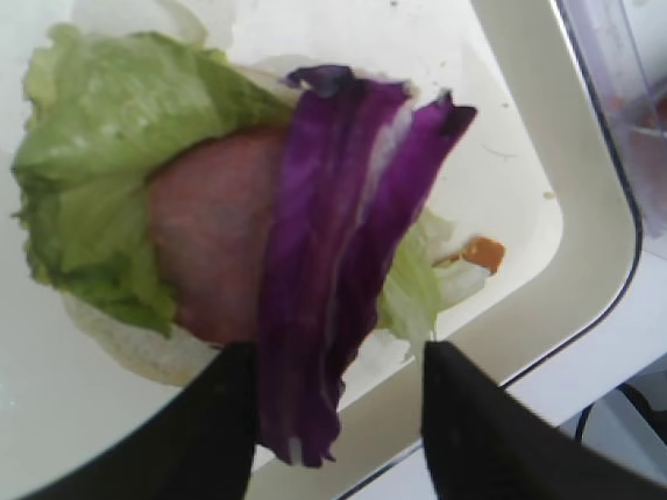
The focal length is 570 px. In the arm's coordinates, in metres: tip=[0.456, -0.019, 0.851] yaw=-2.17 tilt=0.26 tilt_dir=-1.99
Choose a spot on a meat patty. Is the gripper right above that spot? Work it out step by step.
Meat patty: pixel (213, 197)
Where the gripper would land: (327, 355)
Error right in the picture ≈ -0.022 m
Error up in the picture ≈ 0.034 m
Picture right, in the arm's axes = (cos(yaw), sin(yaw)) = (cos(-2.17), sin(-2.17)) = (-0.564, -0.826)
Picture up, in the arm's axes = (-sin(yaw), cos(yaw)) = (0.826, -0.564)
Move = error right * picture right + error up * picture up = -0.022 * (-0.564, -0.826) + 0.034 * (0.826, -0.564) = (0.040, -0.001) m
Goal = tip + move = (0.456, -0.019) + (0.040, -0.001) = (0.496, -0.020) m
Length of the move = sqrt(0.040^2 + (-0.001)^2) = 0.040 m
Lined up (within 0.02 m)? 0.040 >= 0.02, so no
